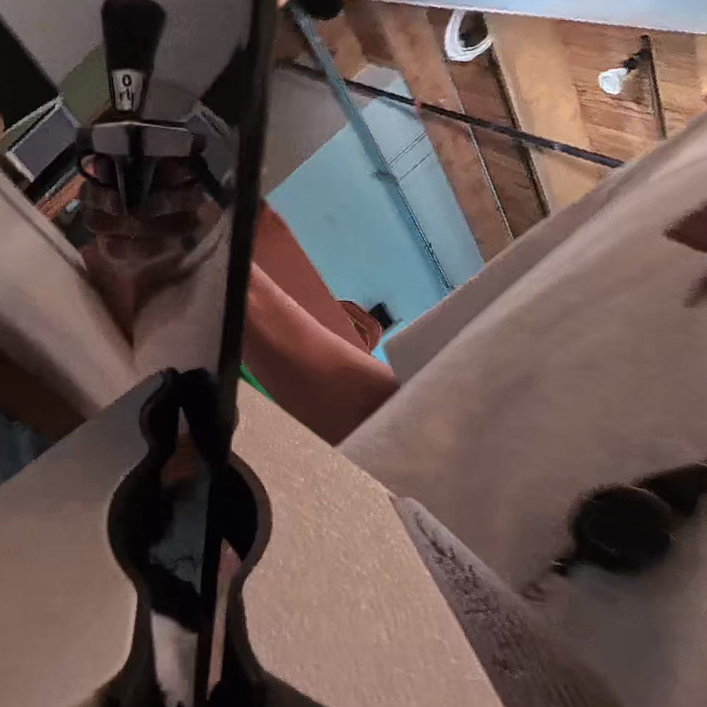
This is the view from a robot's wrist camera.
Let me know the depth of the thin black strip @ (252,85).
around 9.5 cm
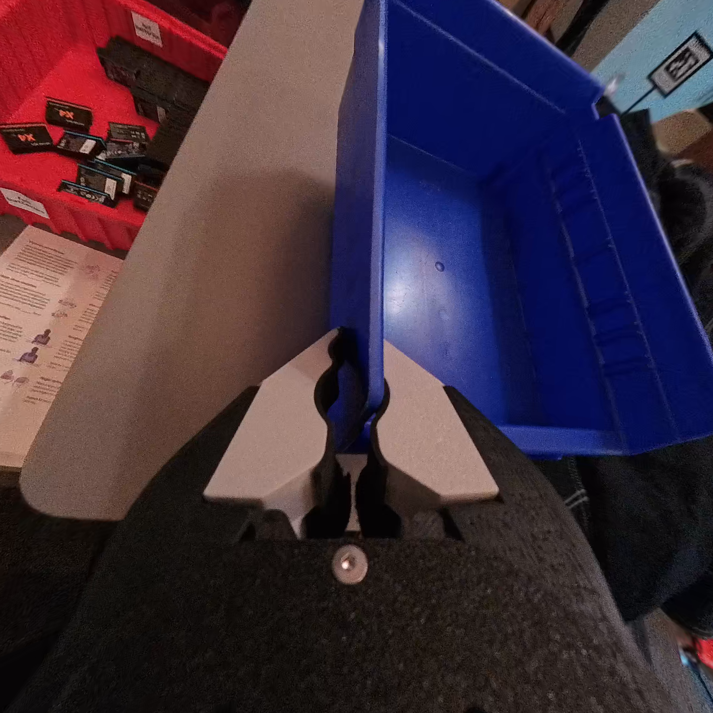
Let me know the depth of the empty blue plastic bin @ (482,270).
around 26.5 cm
